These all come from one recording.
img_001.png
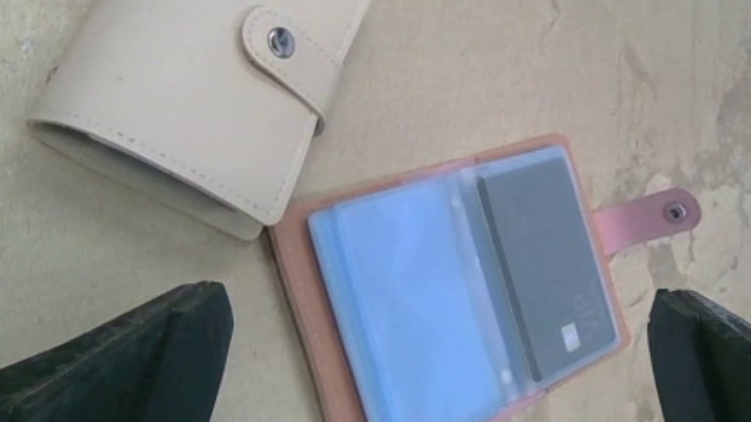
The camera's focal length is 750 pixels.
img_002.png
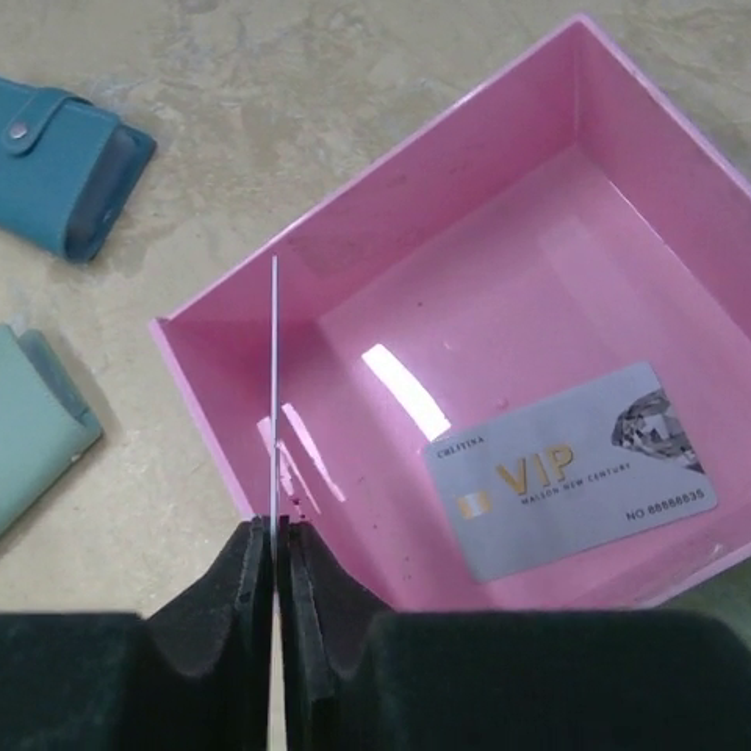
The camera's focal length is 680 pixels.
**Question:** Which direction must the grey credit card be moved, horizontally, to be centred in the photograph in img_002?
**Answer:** Left

